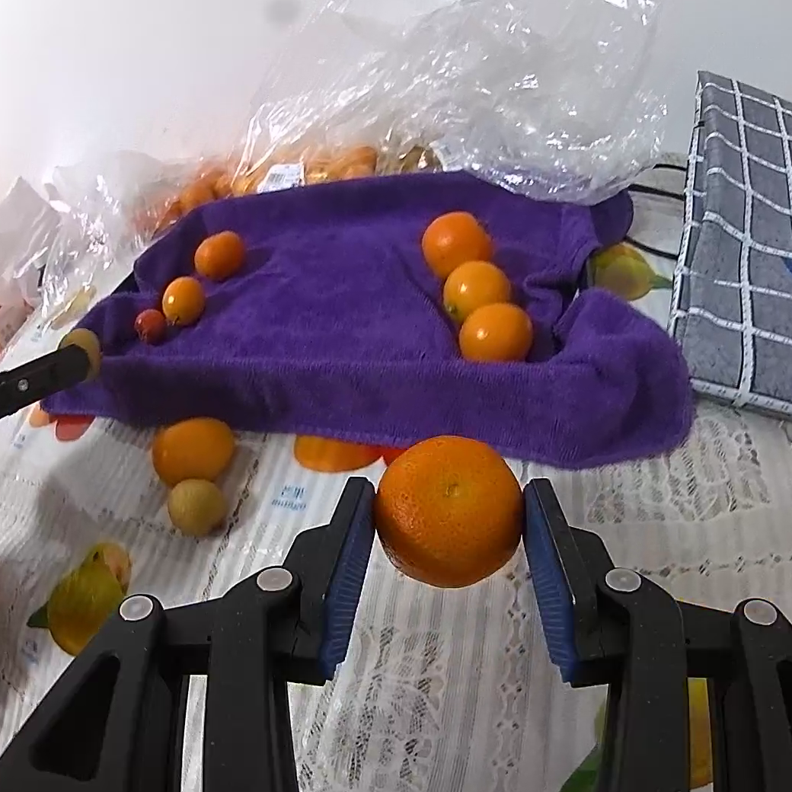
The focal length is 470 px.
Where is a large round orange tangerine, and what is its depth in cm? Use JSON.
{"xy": [449, 509], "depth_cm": 10.6}
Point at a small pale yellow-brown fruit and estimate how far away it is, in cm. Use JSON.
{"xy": [198, 506], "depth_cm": 17.0}
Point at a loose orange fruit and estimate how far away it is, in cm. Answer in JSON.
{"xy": [194, 449], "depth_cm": 18.4}
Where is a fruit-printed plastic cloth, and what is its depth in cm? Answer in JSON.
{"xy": [707, 539], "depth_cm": 14.7}
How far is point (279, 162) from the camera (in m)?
0.422
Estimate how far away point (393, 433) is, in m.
0.197
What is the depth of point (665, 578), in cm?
14.0
